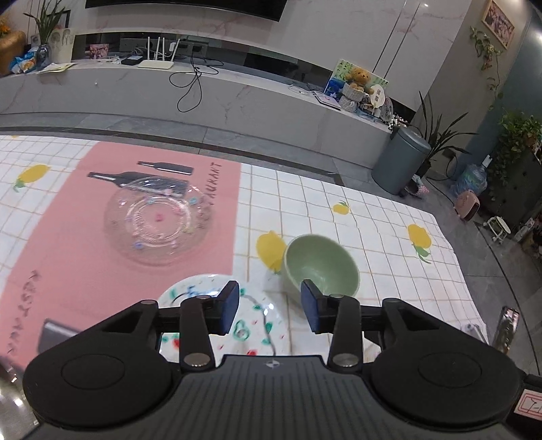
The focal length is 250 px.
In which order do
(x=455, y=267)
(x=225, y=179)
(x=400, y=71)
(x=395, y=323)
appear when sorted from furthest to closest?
1. (x=400, y=71)
2. (x=455, y=267)
3. (x=225, y=179)
4. (x=395, y=323)

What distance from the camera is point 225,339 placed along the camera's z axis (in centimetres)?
23.2

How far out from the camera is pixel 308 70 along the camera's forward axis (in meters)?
1.33

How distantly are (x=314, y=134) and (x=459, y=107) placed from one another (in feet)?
4.15

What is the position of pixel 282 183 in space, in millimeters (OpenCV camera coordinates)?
(18, -77, 450)

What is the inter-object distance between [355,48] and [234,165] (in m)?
1.35

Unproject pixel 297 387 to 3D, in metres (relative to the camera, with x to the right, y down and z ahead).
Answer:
(0.006, 0.037, 0.050)

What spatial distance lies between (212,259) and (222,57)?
4.639 ft

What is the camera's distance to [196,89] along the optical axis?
1126 millimetres

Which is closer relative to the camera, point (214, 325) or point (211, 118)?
point (214, 325)

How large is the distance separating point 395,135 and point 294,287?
1416mm

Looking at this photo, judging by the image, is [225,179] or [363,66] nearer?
[225,179]

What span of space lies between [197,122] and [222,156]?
0.32 m

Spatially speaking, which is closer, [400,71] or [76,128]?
[76,128]

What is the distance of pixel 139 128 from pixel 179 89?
0.29 metres

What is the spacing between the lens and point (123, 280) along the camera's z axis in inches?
9.48

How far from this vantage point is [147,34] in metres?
1.02

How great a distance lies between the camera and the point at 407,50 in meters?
1.16

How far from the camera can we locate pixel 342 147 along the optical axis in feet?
4.75

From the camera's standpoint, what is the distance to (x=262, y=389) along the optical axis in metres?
0.05

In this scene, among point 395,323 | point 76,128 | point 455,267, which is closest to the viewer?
point 395,323

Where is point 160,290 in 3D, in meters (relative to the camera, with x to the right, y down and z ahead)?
(-0.120, 0.070, 0.249)

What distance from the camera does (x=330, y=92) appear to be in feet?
4.59
